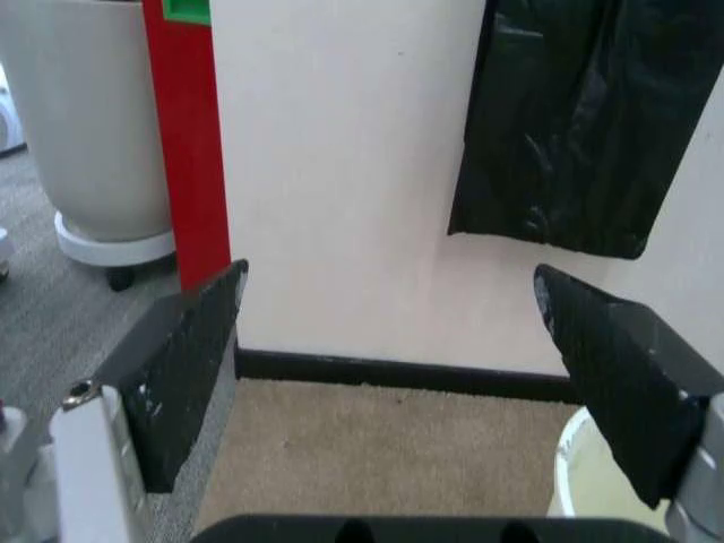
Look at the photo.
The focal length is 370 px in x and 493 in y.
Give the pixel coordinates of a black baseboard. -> [396, 375]
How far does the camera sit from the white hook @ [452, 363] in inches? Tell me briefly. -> There isn't a white hook in this view.
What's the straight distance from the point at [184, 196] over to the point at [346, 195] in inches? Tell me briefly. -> Just about 15 in.
